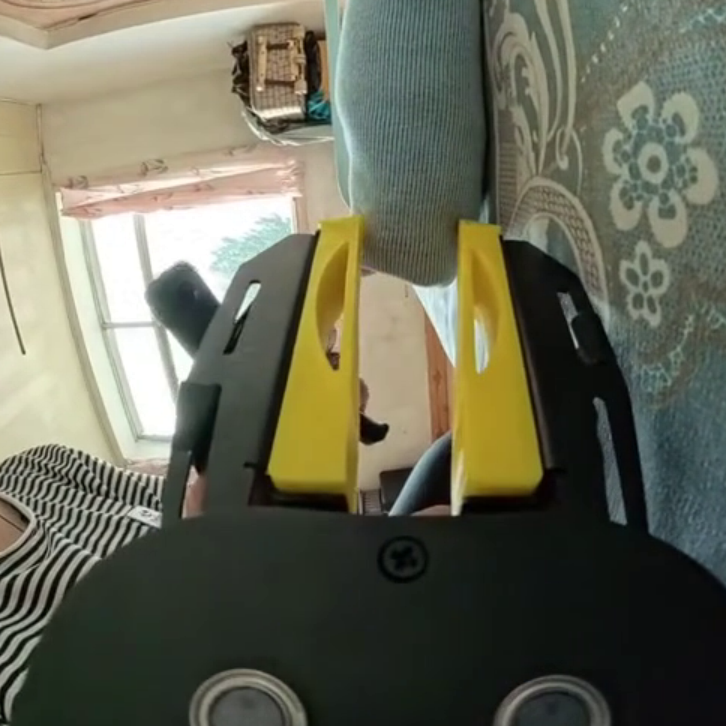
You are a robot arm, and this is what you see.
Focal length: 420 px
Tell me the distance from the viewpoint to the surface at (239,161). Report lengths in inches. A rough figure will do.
Approx. 104 in.
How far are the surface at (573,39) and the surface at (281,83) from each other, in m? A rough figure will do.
Approx. 2.21 m.
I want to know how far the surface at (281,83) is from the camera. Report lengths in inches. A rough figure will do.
Approx. 71 in.
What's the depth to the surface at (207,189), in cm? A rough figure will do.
Approx. 278 cm.
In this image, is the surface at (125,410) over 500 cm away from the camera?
No.
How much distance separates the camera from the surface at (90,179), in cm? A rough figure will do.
Approx. 268 cm.
